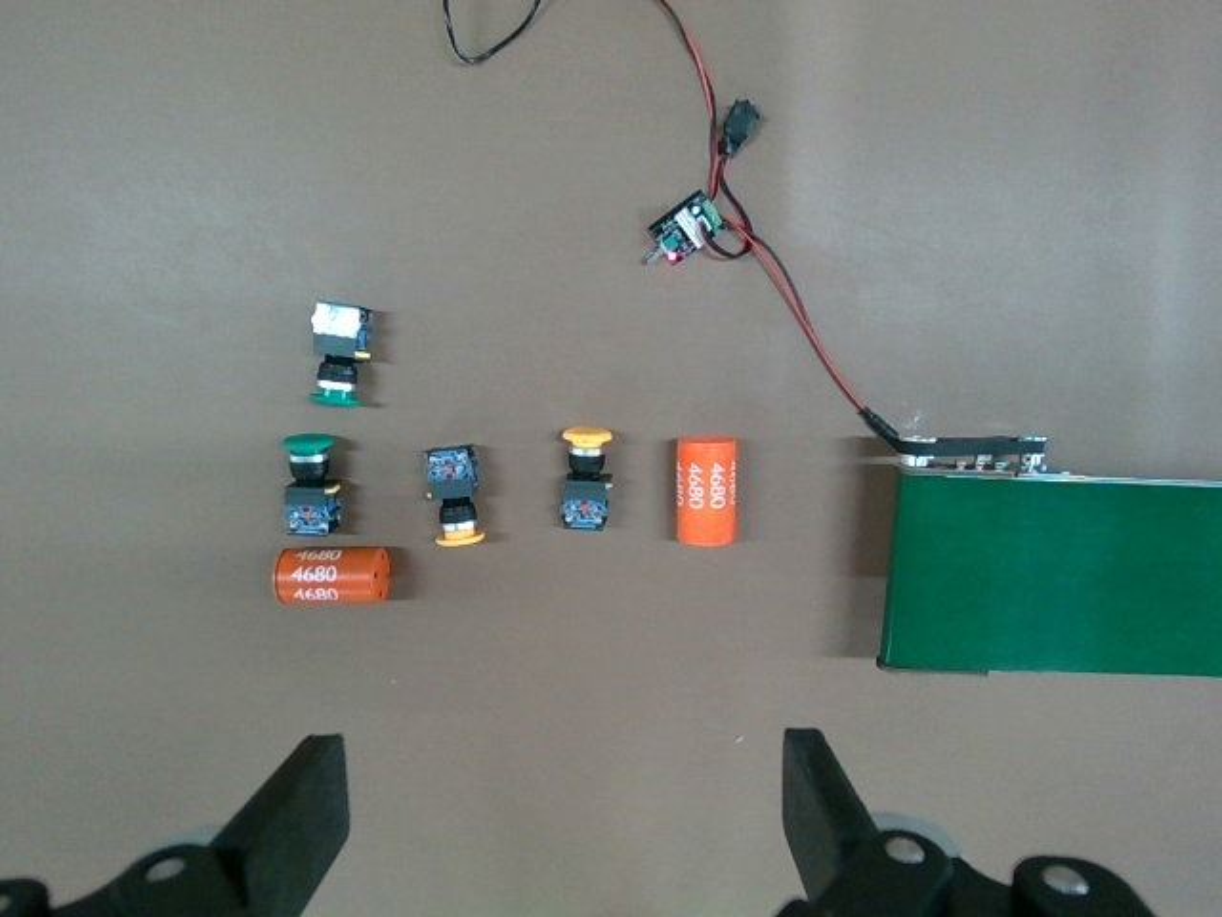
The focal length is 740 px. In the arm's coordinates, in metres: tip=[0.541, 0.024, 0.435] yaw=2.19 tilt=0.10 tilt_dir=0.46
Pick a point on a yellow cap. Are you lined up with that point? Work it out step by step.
Yellow cap: at (583, 438)
Going straight down, the gripper lands at: (613, 442)
Offset right in the image: about -0.022 m
Offset up in the image: about 0.008 m
Image right, in the arm's axes = (cos(yaw), sin(yaw)) = (cos(2.19), sin(2.19)) = (-0.580, 0.814)
Image up, in the arm's axes = (-sin(yaw), cos(yaw)) = (-0.814, -0.580)
Move = offset right * image right + offset up * image up = -0.022 * (-0.580, 0.814) + 0.008 * (-0.814, -0.580) = (0.006, -0.023) m
Goal = tip + move = (0.541, 0.024) + (0.006, -0.023) = (0.547, 0.001) m
Distance to move = sqrt(0.006^2 + (-0.023)^2) = 0.024 m
Lined up (within 0.02 m)? 0.024 >= 0.02, so no
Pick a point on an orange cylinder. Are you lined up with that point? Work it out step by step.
Orange cylinder: at (707, 459)
Going straight down, the gripper lands at: (613, 442)
Offset right in the image: about 0.072 m
Offset up in the image: about -0.007 m
Image right, in the arm's axes = (cos(yaw), sin(yaw)) = (cos(2.19), sin(2.19)) = (-0.580, 0.814)
Image up, in the arm's axes = (-sin(yaw), cos(yaw)) = (-0.814, -0.580)
Move = offset right * image right + offset up * image up = 0.072 * (-0.580, 0.814) + (-0.007) * (-0.814, -0.580) = (-0.036, 0.063) m
Goal = tip + move = (0.541, 0.024) + (-0.036, 0.063) = (0.505, 0.087) m
Distance to move = sqrt((-0.036)^2 + 0.063^2) = 0.073 m
Lined up (within 0.02 m)? 0.073 >= 0.02, so no
